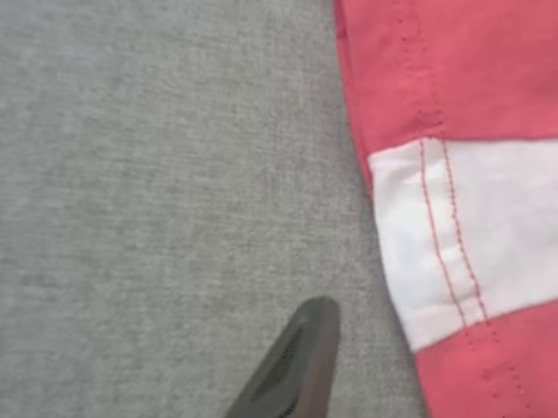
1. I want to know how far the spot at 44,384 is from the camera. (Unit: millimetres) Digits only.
111
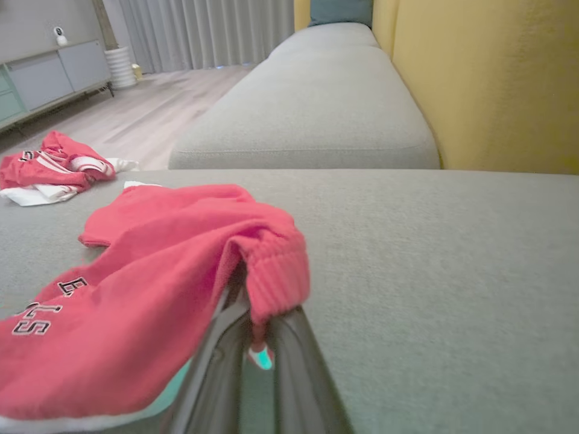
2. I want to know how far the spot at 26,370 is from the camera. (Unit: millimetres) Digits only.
149
